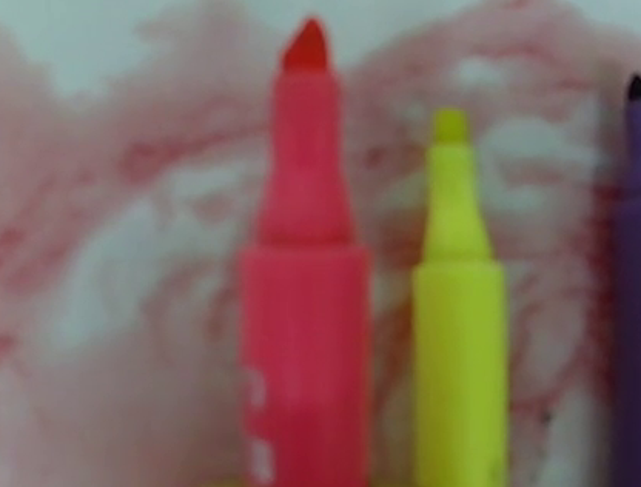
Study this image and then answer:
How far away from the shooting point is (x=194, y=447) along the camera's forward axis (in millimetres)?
104

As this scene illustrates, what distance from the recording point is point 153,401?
104 millimetres

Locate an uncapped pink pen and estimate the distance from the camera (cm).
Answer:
(307, 325), 6.8 cm

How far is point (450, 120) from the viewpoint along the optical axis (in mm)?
109

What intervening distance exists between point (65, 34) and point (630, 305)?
117mm

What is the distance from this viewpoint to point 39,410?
101 mm

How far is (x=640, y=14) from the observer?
12.4 cm

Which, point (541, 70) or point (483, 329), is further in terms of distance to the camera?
point (541, 70)

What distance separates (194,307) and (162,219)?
16mm

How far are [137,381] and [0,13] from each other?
75mm

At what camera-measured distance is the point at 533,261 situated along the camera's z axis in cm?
11.4

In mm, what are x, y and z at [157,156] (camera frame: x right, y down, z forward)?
(-28, -15, 109)

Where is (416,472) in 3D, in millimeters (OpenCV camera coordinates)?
(15, 37, 98)

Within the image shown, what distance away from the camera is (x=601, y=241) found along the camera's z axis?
0.116 m

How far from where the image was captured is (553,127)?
0.118 meters

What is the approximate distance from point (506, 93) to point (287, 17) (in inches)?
1.74
